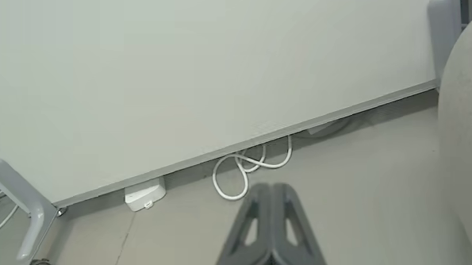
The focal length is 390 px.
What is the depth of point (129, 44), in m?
0.675
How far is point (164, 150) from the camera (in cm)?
83.5
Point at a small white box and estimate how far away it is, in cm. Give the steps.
Position in the image: (147, 192)
Edges: (125, 201), (165, 189)
Apparent size = √((165 − 125)² + (201 − 189)²) = 42 px
Real size ≈ 9.7 cm
Distance from the camera = focal length × real size / apparent size = 390 × 9.7 / 42 = 90.1 cm
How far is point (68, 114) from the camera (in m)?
0.766
